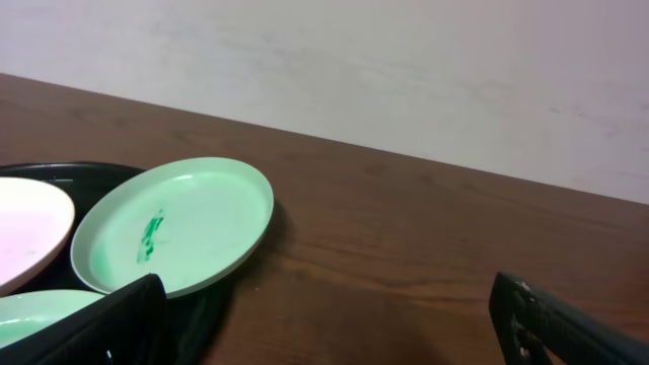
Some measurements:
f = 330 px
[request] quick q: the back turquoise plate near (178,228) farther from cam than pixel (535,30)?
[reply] No.
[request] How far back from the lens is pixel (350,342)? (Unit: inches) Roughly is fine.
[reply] Somewhere near 11 inches.
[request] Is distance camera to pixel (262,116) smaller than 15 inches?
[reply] No.
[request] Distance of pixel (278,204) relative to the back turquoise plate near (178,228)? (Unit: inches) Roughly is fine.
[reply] Somewhere around 5 inches.
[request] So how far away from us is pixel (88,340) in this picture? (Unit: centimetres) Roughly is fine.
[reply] About 7 centimetres.
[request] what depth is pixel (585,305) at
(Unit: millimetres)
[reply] I'd say 342 millimetres.
